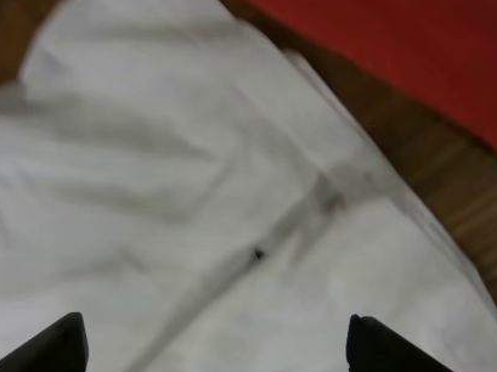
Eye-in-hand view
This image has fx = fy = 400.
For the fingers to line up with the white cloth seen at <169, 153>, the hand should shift 3.1 cm to the left.
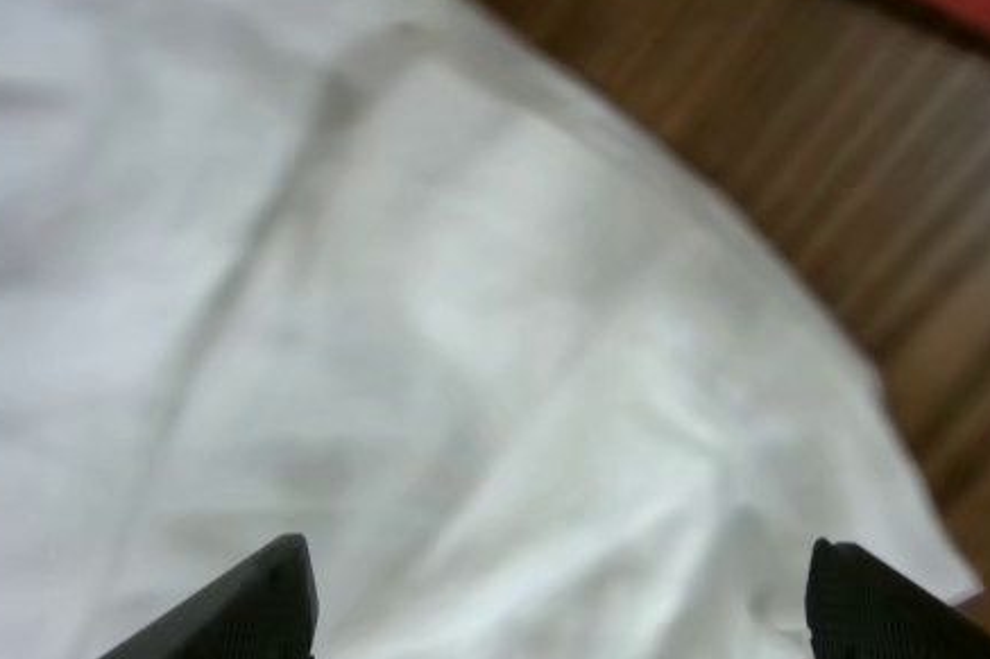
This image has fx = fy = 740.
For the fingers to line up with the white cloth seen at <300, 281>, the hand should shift 6.1 cm to the left.
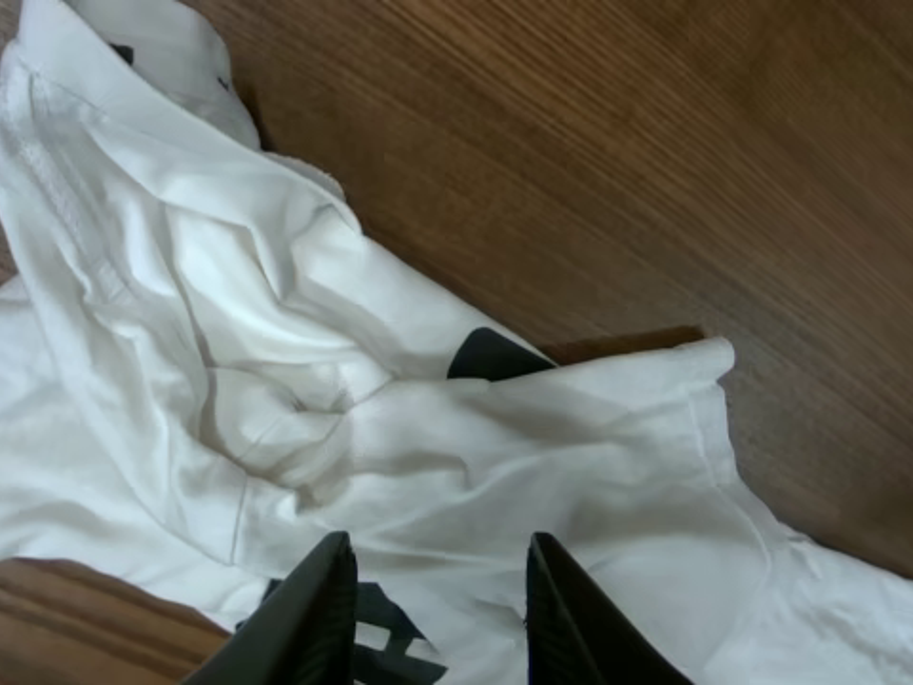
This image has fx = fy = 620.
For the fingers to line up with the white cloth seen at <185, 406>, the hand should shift 7.6 cm to the left.
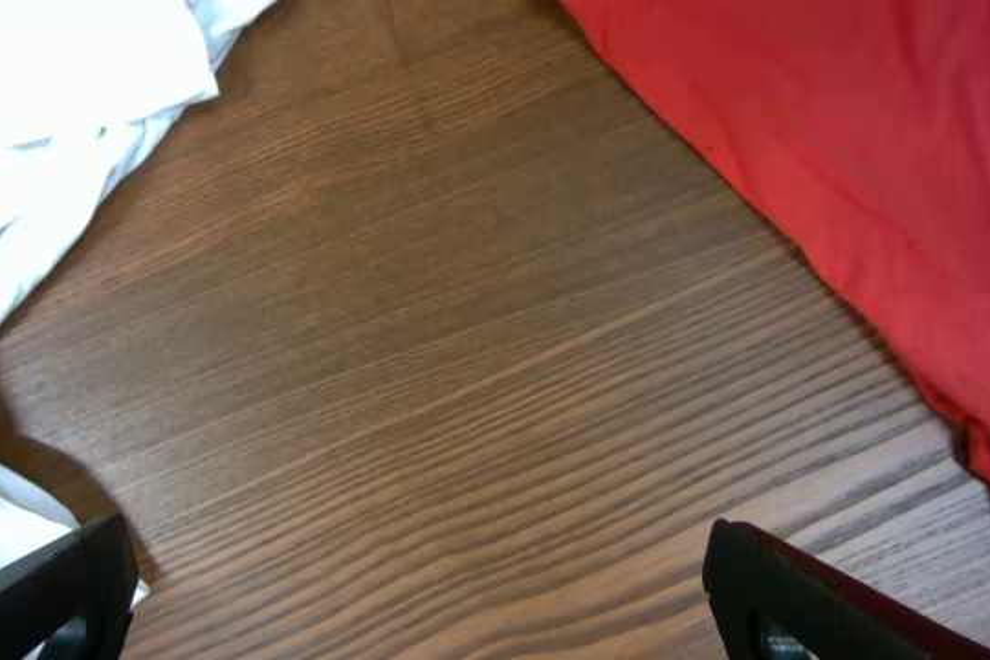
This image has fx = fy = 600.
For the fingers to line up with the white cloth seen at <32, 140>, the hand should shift 21.4 cm to the left.
